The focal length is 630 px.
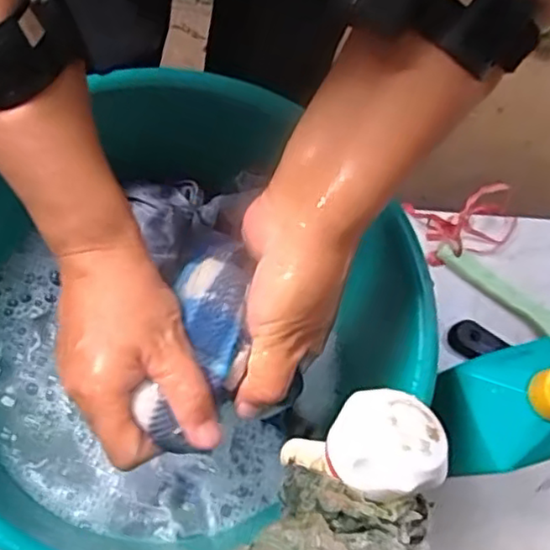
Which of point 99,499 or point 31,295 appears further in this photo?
point 31,295

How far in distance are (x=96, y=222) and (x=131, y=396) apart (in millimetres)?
96

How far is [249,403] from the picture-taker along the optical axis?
347 millimetres

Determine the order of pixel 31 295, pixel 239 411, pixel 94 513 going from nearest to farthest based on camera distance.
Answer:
pixel 239 411 < pixel 94 513 < pixel 31 295

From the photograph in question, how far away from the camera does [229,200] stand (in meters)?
0.513

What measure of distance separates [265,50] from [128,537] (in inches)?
15.52

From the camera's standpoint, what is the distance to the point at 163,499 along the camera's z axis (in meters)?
0.447

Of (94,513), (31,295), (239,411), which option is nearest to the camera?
(239,411)

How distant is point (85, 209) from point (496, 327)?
50.6 centimetres

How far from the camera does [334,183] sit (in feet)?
1.103

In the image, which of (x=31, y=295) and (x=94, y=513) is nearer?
(x=94, y=513)

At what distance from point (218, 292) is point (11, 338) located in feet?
0.707

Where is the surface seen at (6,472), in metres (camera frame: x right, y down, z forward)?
(-0.201, 0.148, 0.426)

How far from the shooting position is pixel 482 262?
0.728 meters

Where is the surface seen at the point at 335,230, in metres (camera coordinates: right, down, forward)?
(0.027, -0.020, 0.335)

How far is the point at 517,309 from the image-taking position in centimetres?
69.4

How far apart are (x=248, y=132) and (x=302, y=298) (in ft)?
0.718

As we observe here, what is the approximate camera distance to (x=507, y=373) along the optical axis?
1.502 feet

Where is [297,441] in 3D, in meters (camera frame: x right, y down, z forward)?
(0.009, 0.083, 0.309)

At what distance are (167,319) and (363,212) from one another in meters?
0.115

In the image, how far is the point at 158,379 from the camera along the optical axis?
326 millimetres

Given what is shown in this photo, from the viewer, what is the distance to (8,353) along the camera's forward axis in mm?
462
